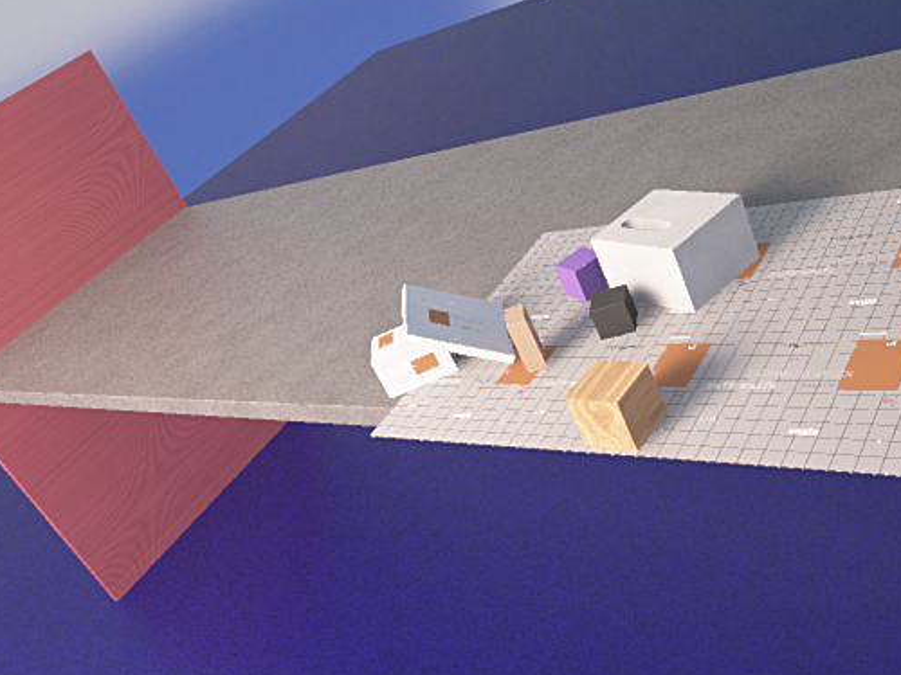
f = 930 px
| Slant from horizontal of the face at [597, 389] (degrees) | 0 |
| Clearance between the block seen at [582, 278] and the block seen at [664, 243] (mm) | 19 |
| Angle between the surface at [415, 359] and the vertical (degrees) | 1 |
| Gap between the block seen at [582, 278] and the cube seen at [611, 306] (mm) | 53 |
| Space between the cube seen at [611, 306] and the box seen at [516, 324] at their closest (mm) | 59 |
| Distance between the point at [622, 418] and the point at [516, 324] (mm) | 195 |
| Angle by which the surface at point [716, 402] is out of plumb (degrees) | 90 |
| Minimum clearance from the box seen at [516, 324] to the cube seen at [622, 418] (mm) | 120 |
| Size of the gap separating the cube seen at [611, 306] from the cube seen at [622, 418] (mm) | 117 |
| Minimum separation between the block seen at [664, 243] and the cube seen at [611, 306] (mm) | 16 |
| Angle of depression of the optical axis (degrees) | 26 |
